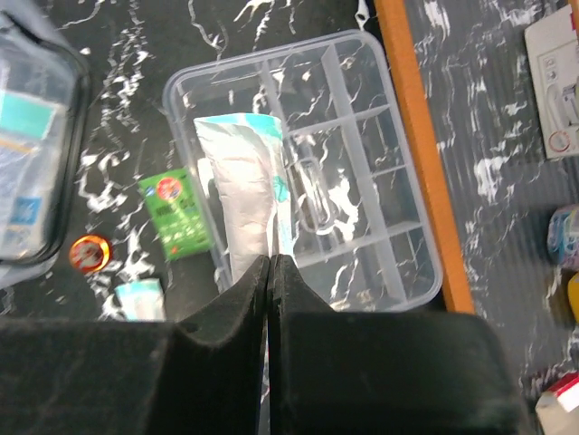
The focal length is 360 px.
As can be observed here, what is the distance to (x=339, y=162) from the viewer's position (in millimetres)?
263

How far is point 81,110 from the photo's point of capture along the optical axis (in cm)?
24.1

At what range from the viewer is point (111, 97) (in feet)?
0.803

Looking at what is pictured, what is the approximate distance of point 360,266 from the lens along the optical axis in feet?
0.914

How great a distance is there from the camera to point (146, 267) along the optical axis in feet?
0.827

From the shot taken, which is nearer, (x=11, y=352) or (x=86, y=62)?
(x=11, y=352)

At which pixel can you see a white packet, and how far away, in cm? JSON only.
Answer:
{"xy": [240, 181], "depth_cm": 13.0}

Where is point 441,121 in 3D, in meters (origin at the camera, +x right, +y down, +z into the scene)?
(0.122, -0.080, 0.286)

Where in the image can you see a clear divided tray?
(398, 227)

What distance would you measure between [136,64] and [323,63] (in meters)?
0.134

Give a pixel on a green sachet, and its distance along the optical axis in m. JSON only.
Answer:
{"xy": [172, 213], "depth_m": 0.233}

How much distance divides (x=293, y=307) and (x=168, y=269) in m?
0.190

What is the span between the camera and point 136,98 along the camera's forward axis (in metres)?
0.248

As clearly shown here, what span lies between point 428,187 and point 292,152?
10.4 cm

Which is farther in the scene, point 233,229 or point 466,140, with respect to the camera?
point 466,140

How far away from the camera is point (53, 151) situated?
22.2 cm

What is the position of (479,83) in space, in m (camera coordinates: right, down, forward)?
(0.157, -0.113, 0.292)

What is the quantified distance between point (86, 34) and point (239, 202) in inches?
7.90

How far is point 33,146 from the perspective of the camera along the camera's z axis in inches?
8.11

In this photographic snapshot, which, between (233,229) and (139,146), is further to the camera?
(139,146)

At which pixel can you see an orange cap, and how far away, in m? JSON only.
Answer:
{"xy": [89, 254], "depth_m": 0.239}

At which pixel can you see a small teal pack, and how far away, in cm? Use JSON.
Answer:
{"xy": [140, 299], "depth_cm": 24.9}
